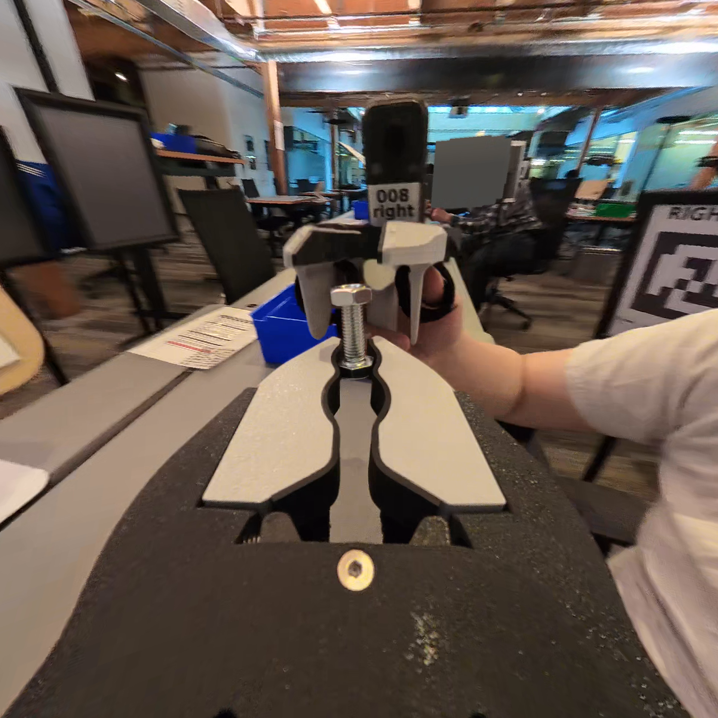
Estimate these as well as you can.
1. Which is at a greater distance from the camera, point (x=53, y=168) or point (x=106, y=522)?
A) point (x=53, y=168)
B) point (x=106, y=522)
A
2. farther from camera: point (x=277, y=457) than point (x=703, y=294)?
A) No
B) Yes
A
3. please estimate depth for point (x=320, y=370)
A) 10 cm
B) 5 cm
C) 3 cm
A
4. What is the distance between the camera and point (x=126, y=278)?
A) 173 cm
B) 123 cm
A
